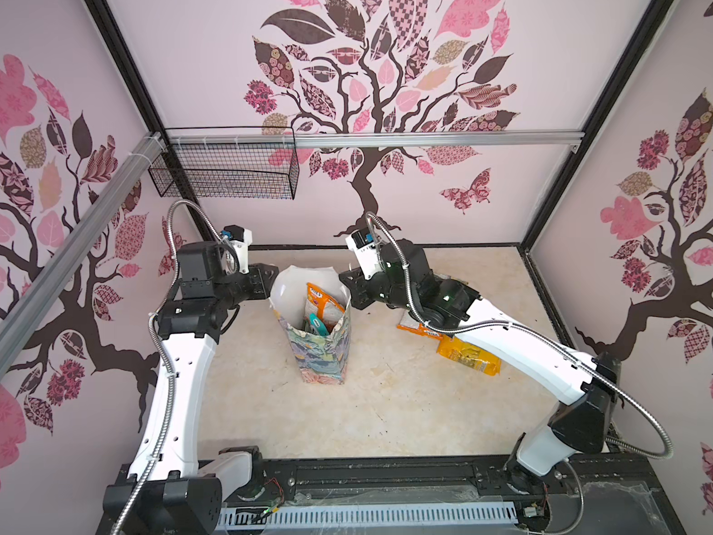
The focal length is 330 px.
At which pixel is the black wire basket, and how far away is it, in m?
(254, 172), 0.819 m
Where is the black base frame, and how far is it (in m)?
(625, 493), 0.741 m
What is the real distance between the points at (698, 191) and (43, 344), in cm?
127.4
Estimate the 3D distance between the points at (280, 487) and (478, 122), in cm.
106.3
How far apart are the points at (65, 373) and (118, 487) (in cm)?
40.4
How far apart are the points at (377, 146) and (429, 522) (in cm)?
96.9
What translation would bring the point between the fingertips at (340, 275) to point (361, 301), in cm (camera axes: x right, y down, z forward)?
4.4, 4.9, -8.5
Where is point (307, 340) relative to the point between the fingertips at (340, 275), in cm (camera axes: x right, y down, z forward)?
-7.2, 14.1, 0.4
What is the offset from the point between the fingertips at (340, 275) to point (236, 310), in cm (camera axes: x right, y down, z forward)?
-19.4, 6.7, -8.5
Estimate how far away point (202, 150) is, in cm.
93.3
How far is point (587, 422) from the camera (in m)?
0.429
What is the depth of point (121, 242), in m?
0.783
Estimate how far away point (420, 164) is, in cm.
104.0
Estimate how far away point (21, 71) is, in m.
0.551
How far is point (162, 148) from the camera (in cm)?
88.1
